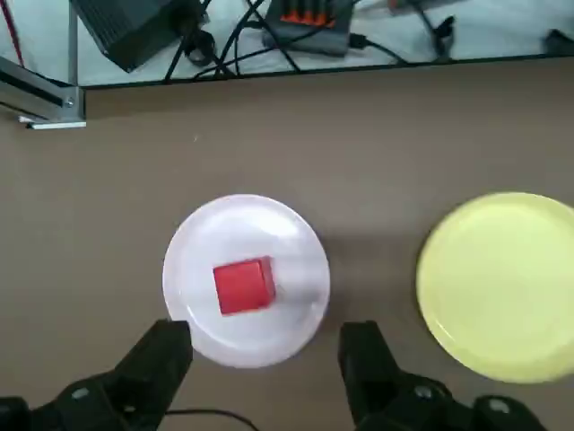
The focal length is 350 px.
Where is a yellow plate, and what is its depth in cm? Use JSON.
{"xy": [495, 271], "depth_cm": 35.5}
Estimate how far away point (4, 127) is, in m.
0.426
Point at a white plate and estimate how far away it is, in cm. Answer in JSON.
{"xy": [234, 228], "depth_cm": 38.8}
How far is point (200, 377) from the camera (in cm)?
39.5
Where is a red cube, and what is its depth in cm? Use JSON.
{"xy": [244, 283], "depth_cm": 33.7}
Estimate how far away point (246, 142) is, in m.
0.392
